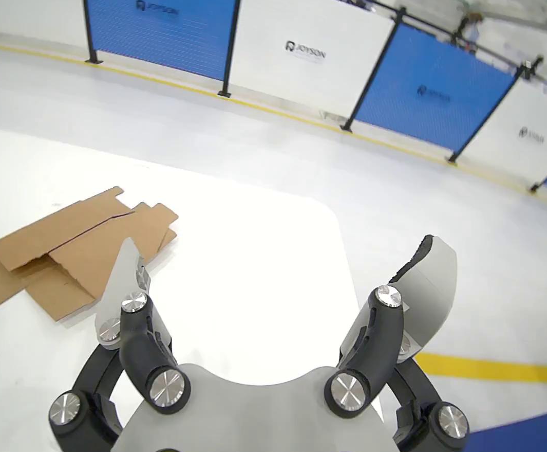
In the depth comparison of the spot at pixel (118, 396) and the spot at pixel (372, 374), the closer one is the spot at pixel (372, 374).
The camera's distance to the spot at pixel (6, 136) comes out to 37cm.
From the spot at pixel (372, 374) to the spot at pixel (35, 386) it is 28cm.
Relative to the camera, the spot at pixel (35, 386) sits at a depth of 19cm.
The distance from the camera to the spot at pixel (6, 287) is 23cm.
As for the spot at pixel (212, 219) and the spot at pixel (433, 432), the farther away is the spot at pixel (212, 219).
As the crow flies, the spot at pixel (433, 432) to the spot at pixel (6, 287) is 36cm.
